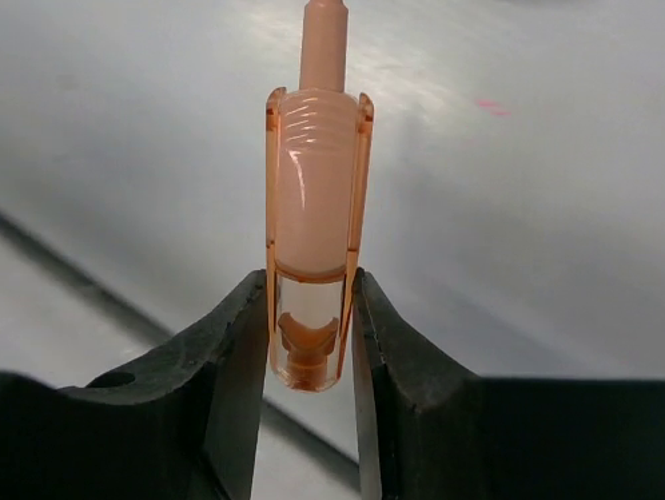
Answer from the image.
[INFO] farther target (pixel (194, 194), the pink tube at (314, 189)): pixel (194, 194)
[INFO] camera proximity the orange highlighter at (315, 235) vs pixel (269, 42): orange highlighter at (315, 235)
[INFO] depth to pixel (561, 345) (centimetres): 22
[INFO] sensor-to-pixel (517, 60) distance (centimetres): 21
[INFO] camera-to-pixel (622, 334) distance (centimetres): 22
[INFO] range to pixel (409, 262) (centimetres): 24
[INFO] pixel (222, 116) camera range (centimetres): 25
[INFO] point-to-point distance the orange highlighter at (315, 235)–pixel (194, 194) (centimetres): 15
